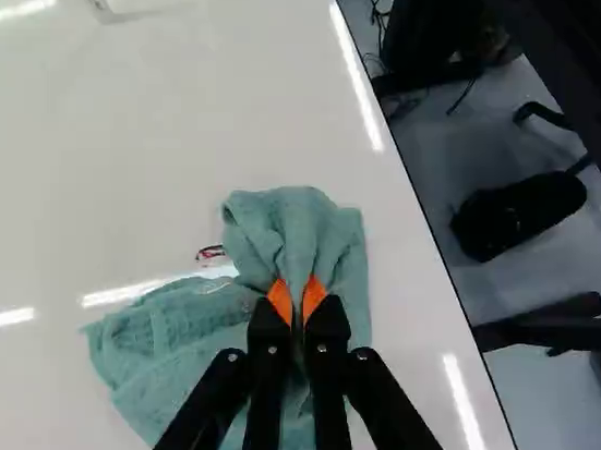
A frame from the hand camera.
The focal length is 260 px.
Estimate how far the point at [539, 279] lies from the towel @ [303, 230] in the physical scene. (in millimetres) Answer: 1257mm
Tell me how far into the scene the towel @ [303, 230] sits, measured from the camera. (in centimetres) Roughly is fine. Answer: 20cm
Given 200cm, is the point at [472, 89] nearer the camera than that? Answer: Yes
